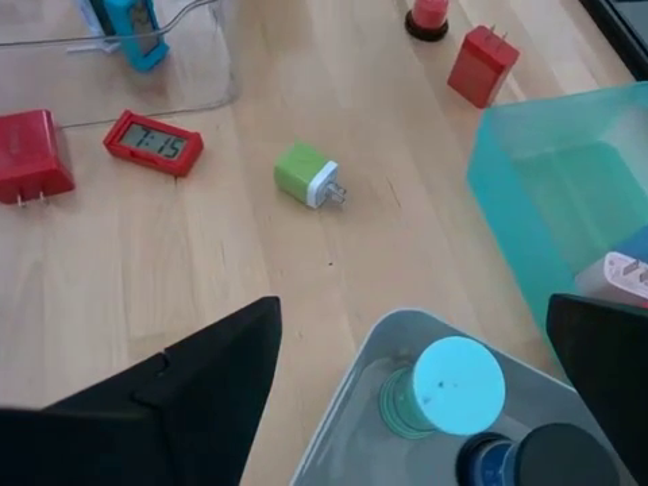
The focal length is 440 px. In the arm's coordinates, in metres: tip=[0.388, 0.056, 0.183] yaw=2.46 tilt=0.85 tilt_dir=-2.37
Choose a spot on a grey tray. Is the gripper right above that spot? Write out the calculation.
Grey tray: pixel (353, 419)
Going straight down, the gripper lands at: (355, 409)
Gap right in the picture ~ -0.001 m
Gap up in the picture ~ -0.005 m
Picture right, in the arm's axes = (cos(yaw), sin(yaw)) = (cos(2.46), sin(2.46)) = (-0.777, 0.630)
Picture up, in the arm's axes = (-sin(yaw), cos(yaw)) = (-0.630, -0.777)
Move = gap right * picture right + gap up * picture up = -0.001 * (-0.777, 0.630) + (-0.005) * (-0.630, -0.777) = (0.004, 0.003) m
Goal = tip + move = (0.388, 0.056) + (0.004, 0.003) = (0.392, 0.059) m
Distance to move = sqrt(0.004**2 + 0.003**2) = 0.005 m
Lined up (within 0.02 m)? 0.005 < 0.02, so yes
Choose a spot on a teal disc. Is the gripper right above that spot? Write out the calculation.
Teal disc: pixel (459, 385)
Going straight down, the gripper lands at: (355, 409)
Gap right in the picture ~ 0.039 m
Gap up in the picture ~ 0.001 m
Picture right, in the arm's axes = (cos(yaw), sin(yaw)) = (cos(2.46), sin(2.46)) = (-0.777, 0.630)
Picture up, in the arm's axes = (-sin(yaw), cos(yaw)) = (-0.630, -0.777)
Move = gap right * picture right + gap up * picture up = 0.039 * (-0.777, 0.630) + 0.001 * (-0.630, -0.777) = (-0.031, 0.024) m
Goal = tip + move = (0.388, 0.056) + (-0.031, 0.024) = (0.357, 0.080) m
Distance to move = sqrt((-0.031)**2 + 0.024**2) = 0.039 m
Lined up (within 0.02 m)? 0.039 >= 0.02, so no
